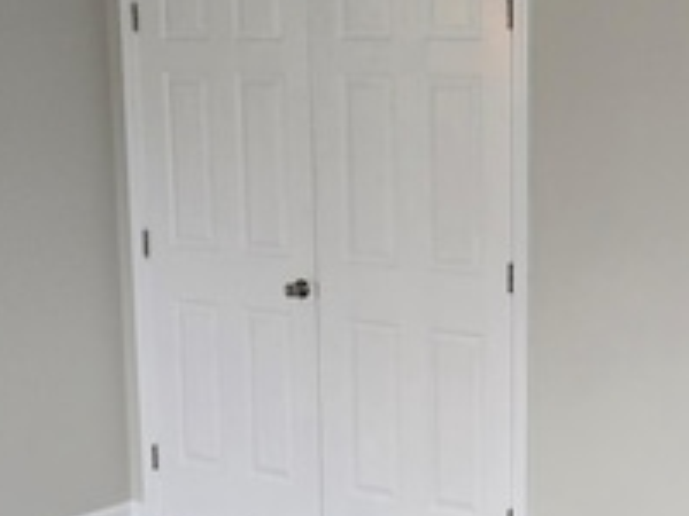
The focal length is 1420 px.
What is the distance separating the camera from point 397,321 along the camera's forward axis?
167 inches

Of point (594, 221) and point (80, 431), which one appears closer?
point (594, 221)

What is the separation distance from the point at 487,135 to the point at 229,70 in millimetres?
994

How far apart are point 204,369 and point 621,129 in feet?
5.77

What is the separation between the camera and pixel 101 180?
192 inches

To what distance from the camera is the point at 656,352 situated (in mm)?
3673

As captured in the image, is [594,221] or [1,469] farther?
[1,469]

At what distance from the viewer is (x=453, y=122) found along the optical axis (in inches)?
159

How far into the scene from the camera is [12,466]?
468cm

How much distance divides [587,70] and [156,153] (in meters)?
1.63

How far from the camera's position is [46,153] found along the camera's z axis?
4.71 meters

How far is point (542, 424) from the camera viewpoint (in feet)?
12.9

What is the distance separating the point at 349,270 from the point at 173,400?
0.90 metres

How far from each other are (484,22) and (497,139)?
1.05 ft

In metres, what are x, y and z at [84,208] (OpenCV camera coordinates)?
(-0.82, -0.15, 4.83)

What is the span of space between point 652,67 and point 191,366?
1965 millimetres

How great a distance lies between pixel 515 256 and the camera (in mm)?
3931

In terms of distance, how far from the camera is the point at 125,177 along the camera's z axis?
4886 mm

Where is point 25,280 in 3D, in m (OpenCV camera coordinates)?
(-0.97, 0.08, 4.68)

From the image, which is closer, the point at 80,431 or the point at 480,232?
the point at 480,232

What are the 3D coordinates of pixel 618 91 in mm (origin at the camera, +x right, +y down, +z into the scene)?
(714, -439, 3676)
